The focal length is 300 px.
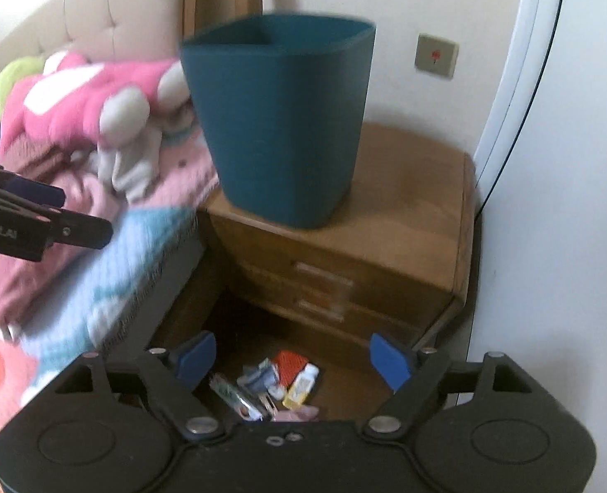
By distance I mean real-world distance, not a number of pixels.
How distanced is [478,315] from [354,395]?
431mm

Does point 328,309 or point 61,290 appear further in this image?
point 328,309

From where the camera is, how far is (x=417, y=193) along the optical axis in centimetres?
51.4

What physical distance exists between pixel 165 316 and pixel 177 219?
20.7cm

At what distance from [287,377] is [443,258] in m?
0.507

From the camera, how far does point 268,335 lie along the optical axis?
2.679 feet

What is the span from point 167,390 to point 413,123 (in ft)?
2.333

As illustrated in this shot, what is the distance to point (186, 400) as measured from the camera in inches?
2.44

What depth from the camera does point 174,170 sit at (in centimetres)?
54.0

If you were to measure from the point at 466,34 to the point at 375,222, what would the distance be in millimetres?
429

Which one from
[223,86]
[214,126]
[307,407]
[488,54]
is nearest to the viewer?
[223,86]

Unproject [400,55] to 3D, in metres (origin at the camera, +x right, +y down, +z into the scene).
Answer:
(0.202, -0.397, 0.518)

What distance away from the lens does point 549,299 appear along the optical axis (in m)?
0.258

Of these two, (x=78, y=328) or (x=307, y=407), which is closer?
(x=78, y=328)

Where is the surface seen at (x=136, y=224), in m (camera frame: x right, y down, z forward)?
(-0.286, -0.042, 0.469)

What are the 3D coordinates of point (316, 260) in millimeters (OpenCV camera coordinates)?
(22, 23, 497)

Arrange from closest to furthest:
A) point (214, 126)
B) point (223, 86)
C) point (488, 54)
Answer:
point (223, 86)
point (214, 126)
point (488, 54)

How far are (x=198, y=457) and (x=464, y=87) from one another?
0.694 m

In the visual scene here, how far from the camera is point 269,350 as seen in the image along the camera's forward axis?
792 millimetres

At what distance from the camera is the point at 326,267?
502 millimetres

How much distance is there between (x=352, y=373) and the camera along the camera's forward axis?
784 mm

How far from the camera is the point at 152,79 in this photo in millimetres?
488

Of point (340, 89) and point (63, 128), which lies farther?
point (63, 128)
